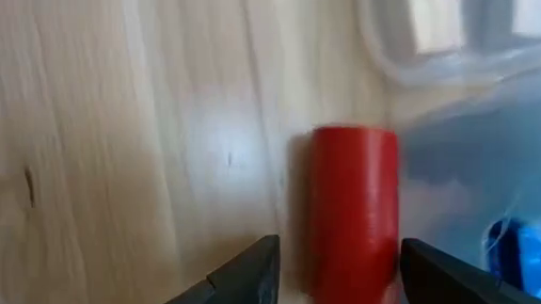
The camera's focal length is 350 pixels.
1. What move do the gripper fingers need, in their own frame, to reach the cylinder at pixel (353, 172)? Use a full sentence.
In the tool frame, the cylinder is offset from the fingertips by 0.2 cm to the right, 2.4 cm up and 0.4 cm forward.
